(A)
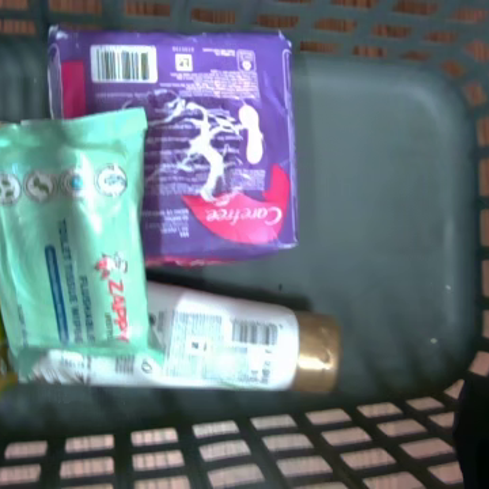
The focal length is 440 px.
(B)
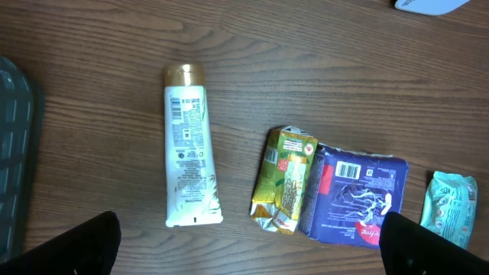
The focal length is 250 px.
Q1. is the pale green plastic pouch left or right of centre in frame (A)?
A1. left

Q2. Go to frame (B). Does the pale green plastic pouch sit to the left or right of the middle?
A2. right

